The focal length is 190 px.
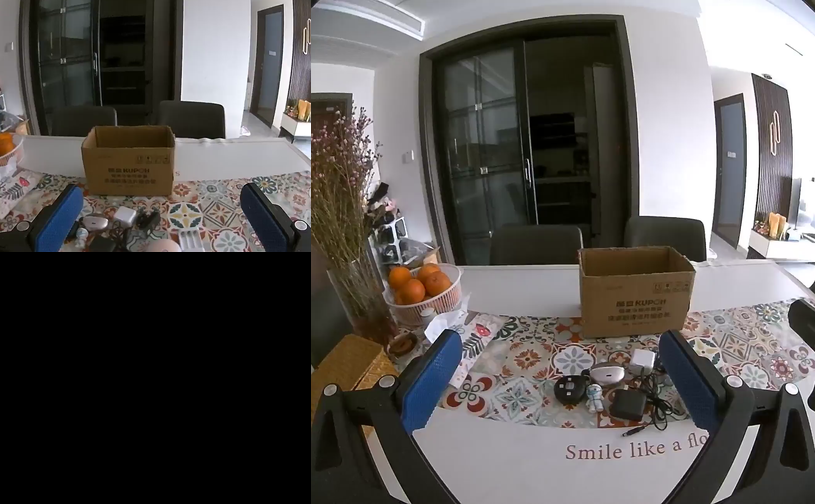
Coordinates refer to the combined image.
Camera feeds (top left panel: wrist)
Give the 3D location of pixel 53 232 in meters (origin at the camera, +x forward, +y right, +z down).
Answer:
(0.071, -0.049, 0.050)

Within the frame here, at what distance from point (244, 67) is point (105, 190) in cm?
153.5

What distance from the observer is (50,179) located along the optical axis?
547 mm

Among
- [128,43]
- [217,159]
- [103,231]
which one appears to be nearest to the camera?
[103,231]

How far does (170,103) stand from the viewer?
3.312ft

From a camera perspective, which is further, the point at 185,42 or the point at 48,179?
the point at 185,42

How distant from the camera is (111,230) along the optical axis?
0.383 m

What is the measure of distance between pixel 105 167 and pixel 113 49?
159.3cm

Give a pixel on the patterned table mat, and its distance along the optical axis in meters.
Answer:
[220,195], 0.496 meters

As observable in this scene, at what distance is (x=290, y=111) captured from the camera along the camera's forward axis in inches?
88.99

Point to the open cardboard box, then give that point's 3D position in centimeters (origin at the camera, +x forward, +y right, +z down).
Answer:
(128,161), at (44.9, -6.4, 8.5)

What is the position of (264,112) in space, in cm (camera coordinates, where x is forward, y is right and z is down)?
(335.3, 215.7, -26.6)

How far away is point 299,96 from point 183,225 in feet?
9.550

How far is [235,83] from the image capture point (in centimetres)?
155.8

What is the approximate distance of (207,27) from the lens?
4.531 ft

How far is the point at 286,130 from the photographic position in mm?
2309

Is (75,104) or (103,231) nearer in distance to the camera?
(103,231)

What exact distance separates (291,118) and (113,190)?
2636 mm

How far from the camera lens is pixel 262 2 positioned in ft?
8.506
